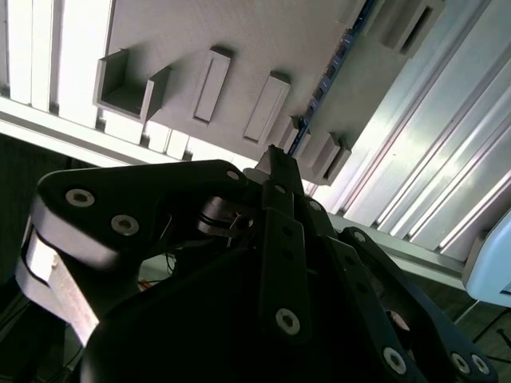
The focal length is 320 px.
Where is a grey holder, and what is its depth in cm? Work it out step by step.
Location: (117, 96)
Edge pixels: (96, 73), (163, 96)
Size in pixels = √((163 − 96)² + (96 − 73)²) = 71 px
True size ≈ 4.8 cm
Depth = focal length × true size / size in pixels = 320 × 4.8 / 71 = 21.6 cm
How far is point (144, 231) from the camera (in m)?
0.075
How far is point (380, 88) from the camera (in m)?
0.242
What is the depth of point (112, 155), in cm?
29.1
